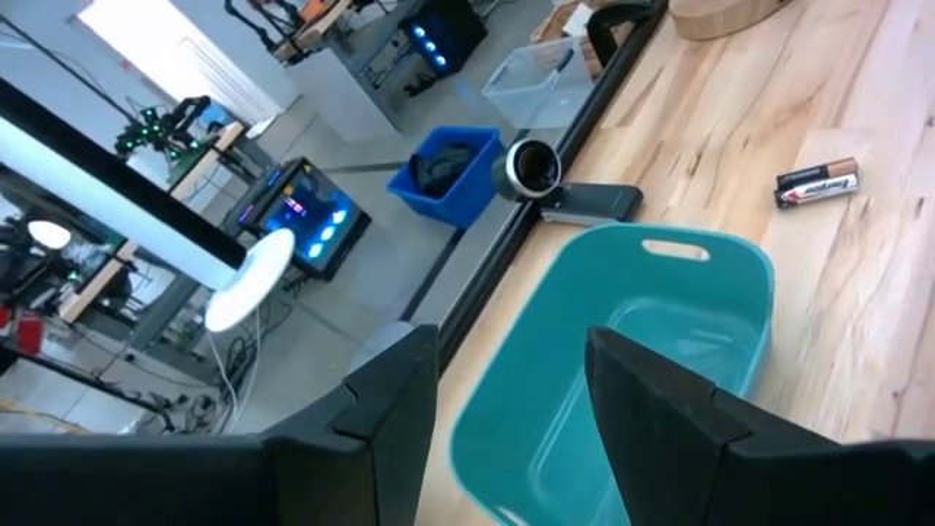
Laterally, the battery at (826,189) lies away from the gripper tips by 24.3 centimetres to the right.
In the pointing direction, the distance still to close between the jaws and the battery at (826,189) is 24.0 centimetres.
